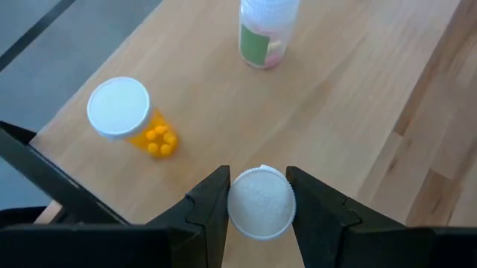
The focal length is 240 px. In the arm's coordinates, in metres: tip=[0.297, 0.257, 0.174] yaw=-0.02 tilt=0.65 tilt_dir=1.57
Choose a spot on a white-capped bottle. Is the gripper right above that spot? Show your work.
White-capped bottle: at (261, 202)
Going straight down, the gripper lands at: (262, 178)
Error right in the picture ≈ -0.002 m
Error up in the picture ≈ -0.011 m
Picture right, in the arm's axes = (cos(yaw), sin(yaw)) = (cos(-0.02), sin(-0.02)) = (1.000, -0.020)
Picture up, in the arm's axes = (-sin(yaw), cos(yaw)) = (0.020, 1.000)
Move = error right × picture right + error up × picture up = -0.002 × (1.000, -0.020) + (-0.011) × (0.020, 1.000) = (-0.002, -0.011) m
Target = tip + move = (0.297, 0.257) + (-0.002, -0.011) = (0.295, 0.246) m
Length of the move = √((-0.002)² + (-0.011)²) = 0.011 m
Lined up (within 0.02 m)? 0.011 < 0.02, so yes
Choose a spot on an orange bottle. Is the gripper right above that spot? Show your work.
Orange bottle: at (123, 115)
Going straight down, the gripper lands at: (262, 178)
Error right in the picture ≈ -0.056 m
Error up in the picture ≈ 0.023 m
Picture right, in the arm's axes = (cos(yaw), sin(yaw)) = (cos(-0.02), sin(-0.02)) = (1.000, -0.020)
Picture up, in the arm's axes = (-sin(yaw), cos(yaw)) = (0.020, 1.000)
Move = error right × picture right + error up × picture up = -0.056 × (1.000, -0.020) + 0.023 × (0.020, 1.000) = (-0.056, 0.024) m
Target = tip + move = (0.297, 0.257) + (-0.056, 0.024) = (0.241, 0.281) m
Length of the move = √((-0.056)² + 0.024²) = 0.061 m
Lined up (within 0.02 m)? 0.061 ≥ 0.02, so no
